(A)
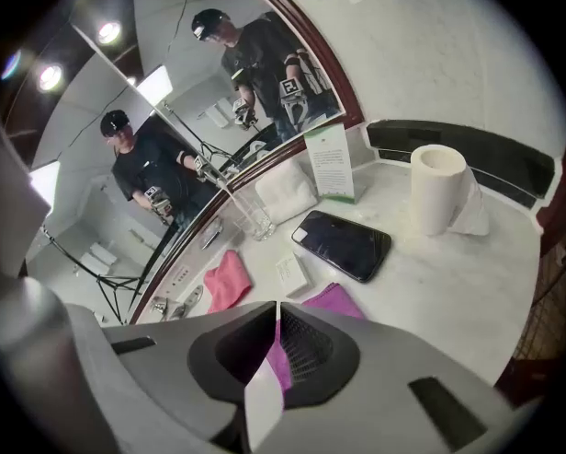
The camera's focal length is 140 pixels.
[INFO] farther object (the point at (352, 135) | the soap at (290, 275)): the point at (352, 135)
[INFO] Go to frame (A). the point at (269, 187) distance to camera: 33 centimeters
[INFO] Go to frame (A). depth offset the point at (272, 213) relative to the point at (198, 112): -108 centimeters
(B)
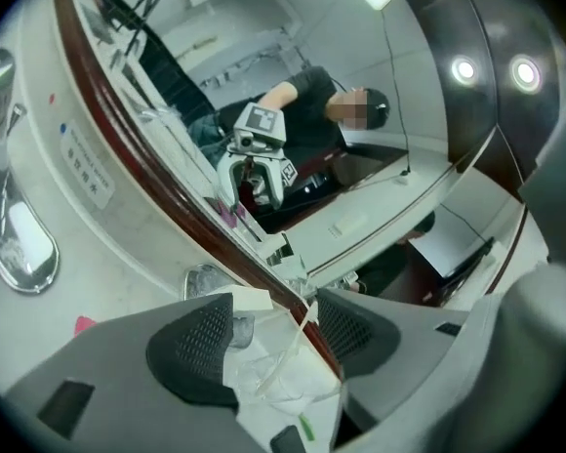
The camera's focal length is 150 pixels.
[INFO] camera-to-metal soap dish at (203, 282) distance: 14 centimeters
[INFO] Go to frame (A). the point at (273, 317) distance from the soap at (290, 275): 12 centimeters
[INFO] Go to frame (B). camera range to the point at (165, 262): 14 centimeters
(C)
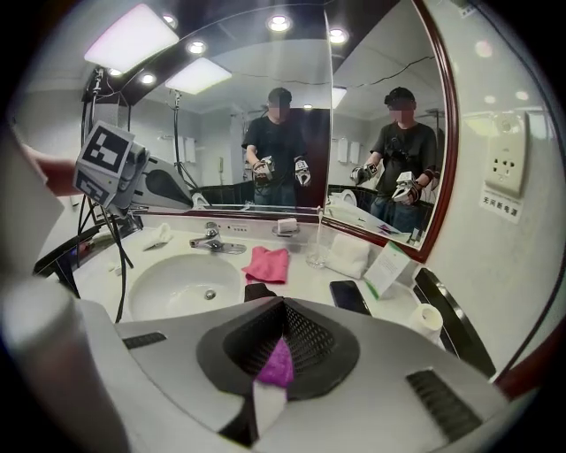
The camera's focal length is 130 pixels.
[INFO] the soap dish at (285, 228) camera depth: 50 centimeters
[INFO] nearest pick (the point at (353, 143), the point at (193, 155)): the point at (193, 155)
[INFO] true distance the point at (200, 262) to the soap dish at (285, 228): 36 centimeters
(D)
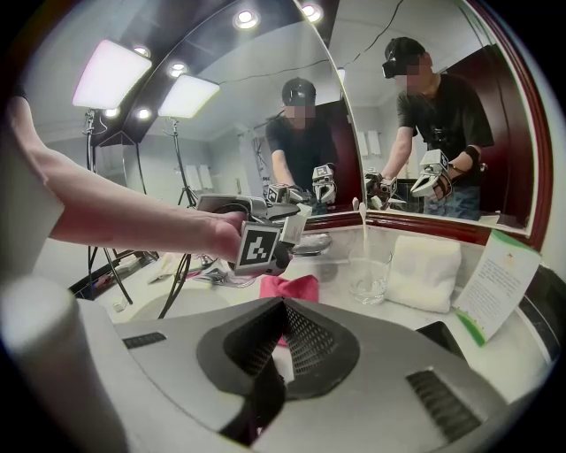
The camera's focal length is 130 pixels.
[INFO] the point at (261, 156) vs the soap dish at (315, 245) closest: the soap dish at (315, 245)
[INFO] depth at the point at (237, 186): 190 centimeters
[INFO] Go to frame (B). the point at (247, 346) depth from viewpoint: 14 centimeters
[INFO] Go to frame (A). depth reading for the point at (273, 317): 10 centimeters
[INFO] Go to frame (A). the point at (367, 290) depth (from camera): 16 centimeters
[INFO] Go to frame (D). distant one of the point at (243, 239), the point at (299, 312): the point at (243, 239)
